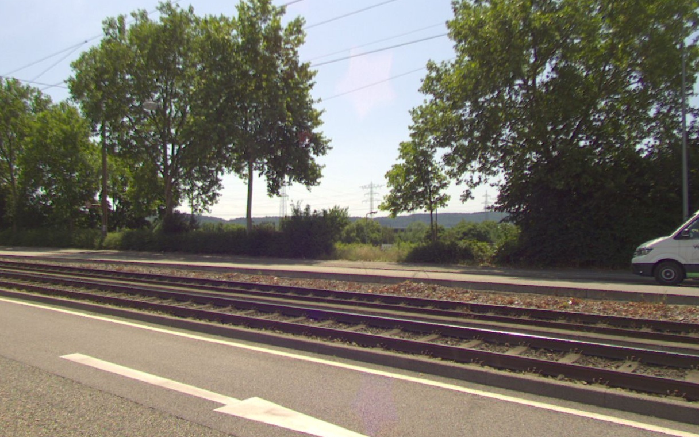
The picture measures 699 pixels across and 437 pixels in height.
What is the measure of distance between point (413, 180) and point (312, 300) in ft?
62.3

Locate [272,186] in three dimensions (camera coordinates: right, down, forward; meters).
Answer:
(-5.59, -2.26, 40.88)

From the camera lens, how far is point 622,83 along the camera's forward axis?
2464 cm

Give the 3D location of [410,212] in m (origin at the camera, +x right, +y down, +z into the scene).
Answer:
(3.14, -0.30, 30.34)

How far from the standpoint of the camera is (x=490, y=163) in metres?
27.8

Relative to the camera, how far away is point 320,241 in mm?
33065

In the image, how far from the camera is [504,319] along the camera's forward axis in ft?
32.5

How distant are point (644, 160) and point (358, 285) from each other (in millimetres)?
17076

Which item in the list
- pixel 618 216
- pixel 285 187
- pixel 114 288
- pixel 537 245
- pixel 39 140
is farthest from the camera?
pixel 39 140

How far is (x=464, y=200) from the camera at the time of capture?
94.4 ft

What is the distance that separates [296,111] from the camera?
34236 millimetres

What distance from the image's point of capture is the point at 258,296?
1348 cm

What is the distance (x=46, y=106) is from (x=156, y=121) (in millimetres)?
19641

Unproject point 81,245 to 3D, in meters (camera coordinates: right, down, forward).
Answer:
(-22.58, 2.25, 46.71)

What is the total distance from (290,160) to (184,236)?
10.9 m

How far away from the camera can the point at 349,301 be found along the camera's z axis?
38.7ft

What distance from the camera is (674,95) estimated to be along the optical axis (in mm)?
26767

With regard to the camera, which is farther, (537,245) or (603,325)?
(537,245)

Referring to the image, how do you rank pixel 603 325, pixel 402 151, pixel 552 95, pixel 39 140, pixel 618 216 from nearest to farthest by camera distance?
1. pixel 603 325
2. pixel 552 95
3. pixel 618 216
4. pixel 402 151
5. pixel 39 140

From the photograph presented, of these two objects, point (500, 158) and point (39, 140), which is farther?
point (39, 140)

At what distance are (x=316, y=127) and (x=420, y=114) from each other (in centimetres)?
1201

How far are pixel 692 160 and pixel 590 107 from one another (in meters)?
4.71
